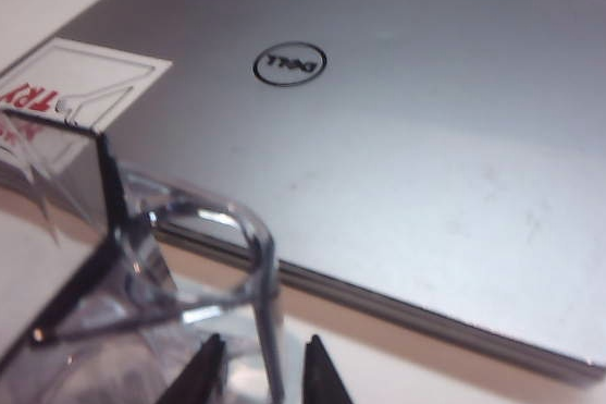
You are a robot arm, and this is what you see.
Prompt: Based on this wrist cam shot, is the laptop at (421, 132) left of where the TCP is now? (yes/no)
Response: no

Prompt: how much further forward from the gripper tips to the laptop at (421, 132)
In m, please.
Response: 0.133m

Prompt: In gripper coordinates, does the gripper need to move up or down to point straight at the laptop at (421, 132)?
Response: down

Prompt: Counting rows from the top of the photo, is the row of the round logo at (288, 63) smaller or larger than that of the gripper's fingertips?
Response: smaller

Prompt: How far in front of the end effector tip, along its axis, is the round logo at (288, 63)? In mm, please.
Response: 192mm

